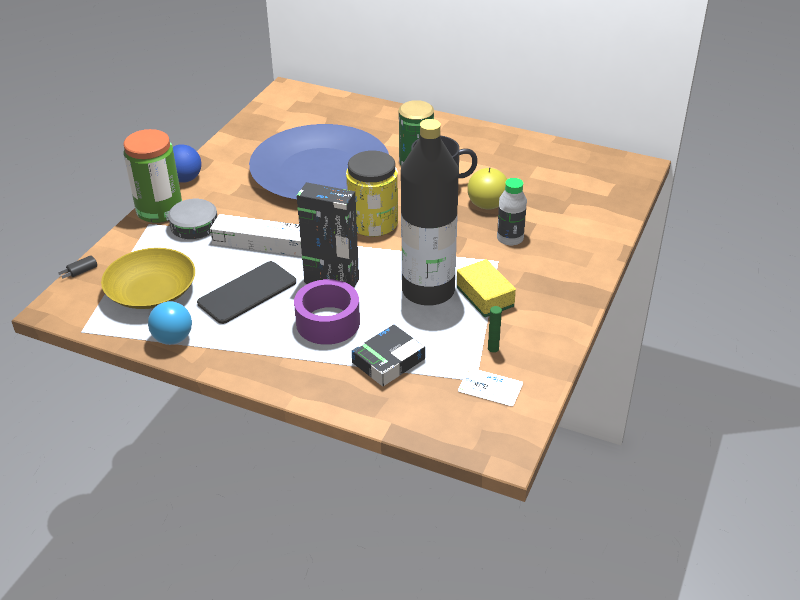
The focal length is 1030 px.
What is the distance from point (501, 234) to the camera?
1.79 m

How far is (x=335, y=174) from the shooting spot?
6.427ft

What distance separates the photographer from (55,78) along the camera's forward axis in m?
3.97

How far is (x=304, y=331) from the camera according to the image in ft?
5.25

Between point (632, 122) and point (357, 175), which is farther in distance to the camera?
point (632, 122)

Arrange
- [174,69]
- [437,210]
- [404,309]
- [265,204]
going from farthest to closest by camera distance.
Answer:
1. [174,69]
2. [265,204]
3. [404,309]
4. [437,210]

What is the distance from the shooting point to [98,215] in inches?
128.93

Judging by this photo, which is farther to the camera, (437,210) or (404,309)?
(404,309)

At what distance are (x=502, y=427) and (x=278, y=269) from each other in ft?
1.63

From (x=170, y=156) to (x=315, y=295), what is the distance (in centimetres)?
38.5

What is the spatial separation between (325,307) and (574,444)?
42.20 inches

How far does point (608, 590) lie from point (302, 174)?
1097mm

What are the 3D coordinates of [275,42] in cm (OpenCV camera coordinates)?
(-26.7, -55.3, 221.1)

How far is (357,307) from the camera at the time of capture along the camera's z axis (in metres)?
1.60

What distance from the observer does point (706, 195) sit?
332.9cm

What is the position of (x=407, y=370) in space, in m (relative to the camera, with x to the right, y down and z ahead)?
(0.011, 0.106, 1.554)

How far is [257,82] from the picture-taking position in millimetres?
3929

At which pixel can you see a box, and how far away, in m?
(256,234), 1.764 m
